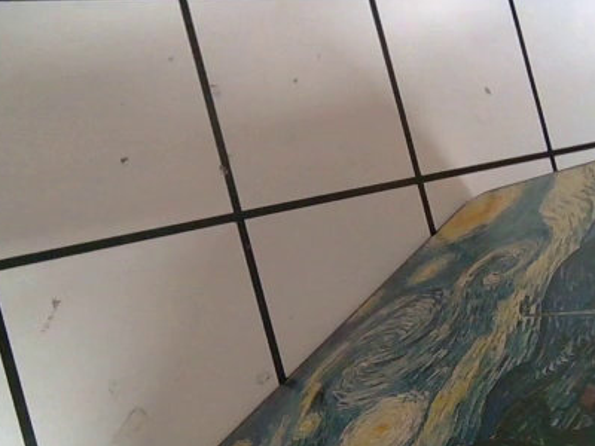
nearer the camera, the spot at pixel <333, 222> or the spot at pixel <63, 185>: the spot at pixel <63, 185>
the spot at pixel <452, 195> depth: 310 mm
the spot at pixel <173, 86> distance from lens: 256 mm
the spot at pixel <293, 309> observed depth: 261 mm
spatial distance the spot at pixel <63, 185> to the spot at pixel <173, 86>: 62 mm
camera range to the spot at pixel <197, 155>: 255 mm
